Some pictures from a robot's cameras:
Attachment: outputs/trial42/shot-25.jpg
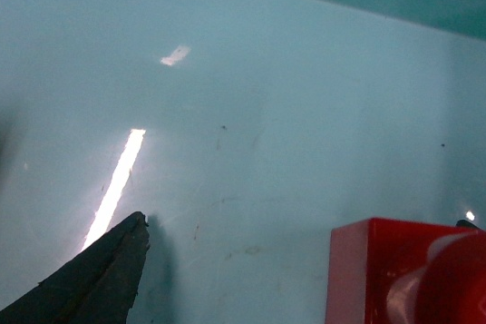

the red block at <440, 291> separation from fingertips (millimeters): 47
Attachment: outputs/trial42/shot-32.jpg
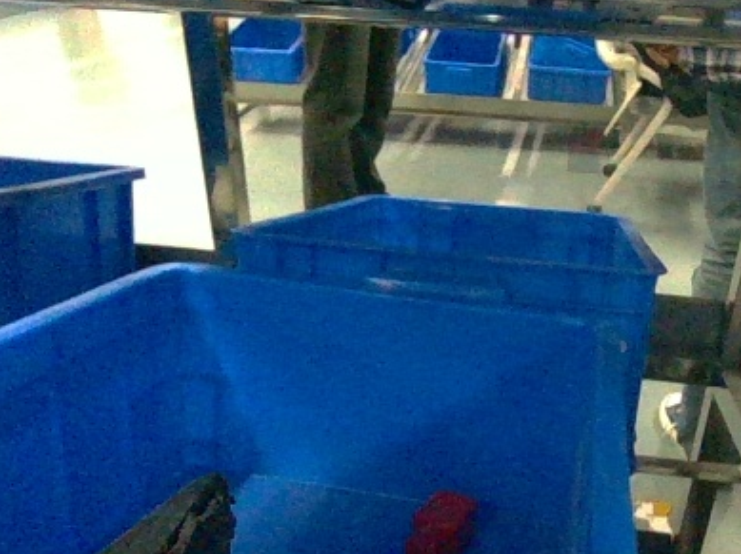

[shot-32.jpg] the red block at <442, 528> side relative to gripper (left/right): left
